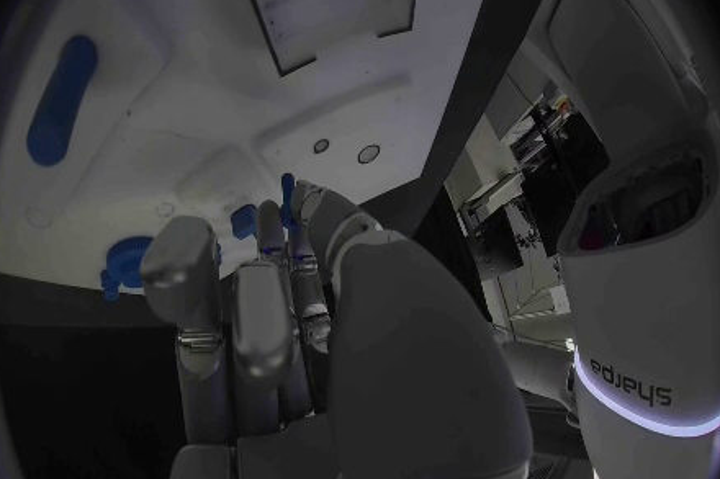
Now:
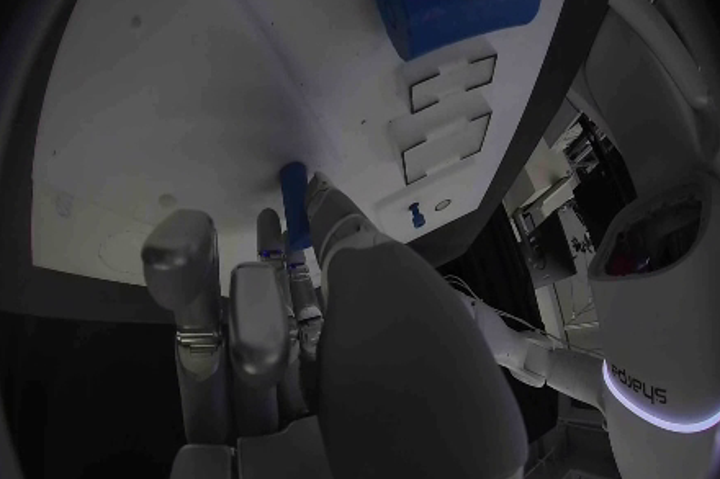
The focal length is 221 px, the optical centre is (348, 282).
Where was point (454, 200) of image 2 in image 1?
[383, 148]
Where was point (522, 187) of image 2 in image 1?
[468, 179]
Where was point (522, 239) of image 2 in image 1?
[469, 233]
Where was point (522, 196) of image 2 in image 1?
[468, 190]
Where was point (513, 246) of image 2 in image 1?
[459, 238]
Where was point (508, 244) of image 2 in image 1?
[454, 236]
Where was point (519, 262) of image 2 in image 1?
[465, 254]
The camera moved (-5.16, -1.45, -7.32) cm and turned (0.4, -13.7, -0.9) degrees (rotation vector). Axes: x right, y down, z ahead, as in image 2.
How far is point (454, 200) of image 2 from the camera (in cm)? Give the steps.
In image 1: (383, 148)
Lens distortion: too large to triangulate
Depth ≈ 25.2 cm
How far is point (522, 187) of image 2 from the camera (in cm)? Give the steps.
In image 1: (468, 179)
Lens distortion: too large to triangulate
Depth ≈ 103.1 cm
